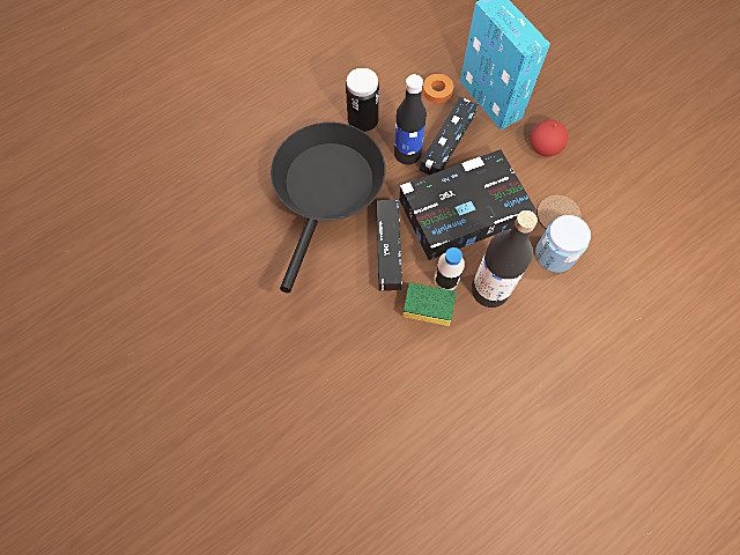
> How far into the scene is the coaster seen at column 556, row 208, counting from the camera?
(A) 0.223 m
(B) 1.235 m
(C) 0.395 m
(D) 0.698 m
(B) 1.235 m
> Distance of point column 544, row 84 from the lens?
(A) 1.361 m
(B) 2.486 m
(A) 1.361 m
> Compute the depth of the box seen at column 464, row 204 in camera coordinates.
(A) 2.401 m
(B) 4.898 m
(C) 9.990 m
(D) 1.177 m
(D) 1.177 m
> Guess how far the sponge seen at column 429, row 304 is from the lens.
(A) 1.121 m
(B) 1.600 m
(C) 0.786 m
(A) 1.121 m
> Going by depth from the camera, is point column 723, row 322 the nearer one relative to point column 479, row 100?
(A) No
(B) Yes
(B) Yes
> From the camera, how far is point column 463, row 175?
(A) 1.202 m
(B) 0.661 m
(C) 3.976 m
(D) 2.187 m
(A) 1.202 m
